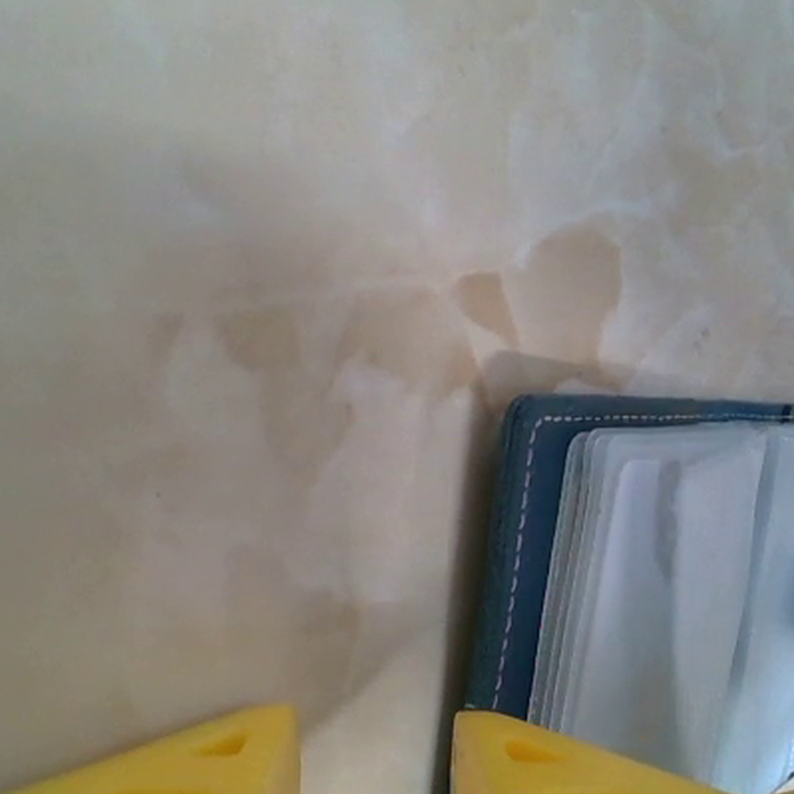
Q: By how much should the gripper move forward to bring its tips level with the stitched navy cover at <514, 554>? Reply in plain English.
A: The stitched navy cover at <514, 554> is 25 millimeters ahead.
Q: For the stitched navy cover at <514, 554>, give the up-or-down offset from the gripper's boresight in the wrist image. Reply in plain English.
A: 11 millimeters up.
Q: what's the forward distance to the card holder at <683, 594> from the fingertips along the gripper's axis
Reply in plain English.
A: 46 millimeters forward.
